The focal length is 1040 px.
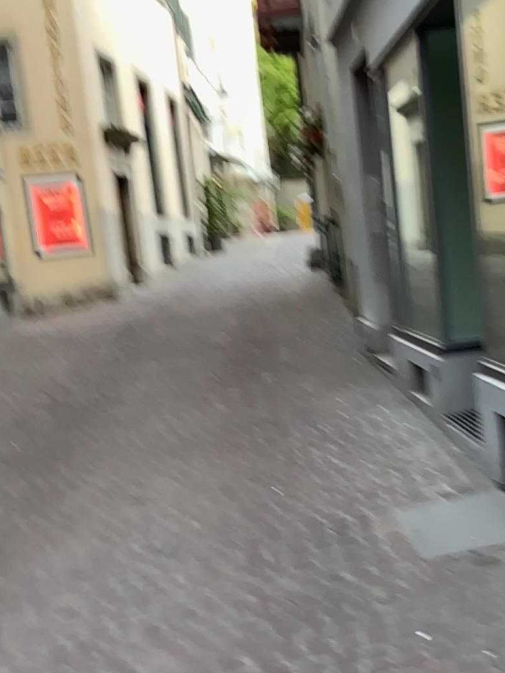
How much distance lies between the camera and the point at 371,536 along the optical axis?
4.52 metres

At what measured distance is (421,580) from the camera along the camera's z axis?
3931 millimetres

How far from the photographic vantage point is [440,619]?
356 cm

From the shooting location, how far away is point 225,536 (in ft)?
15.9

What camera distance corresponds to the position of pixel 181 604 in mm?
4121

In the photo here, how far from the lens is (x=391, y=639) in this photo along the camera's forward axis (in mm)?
3477
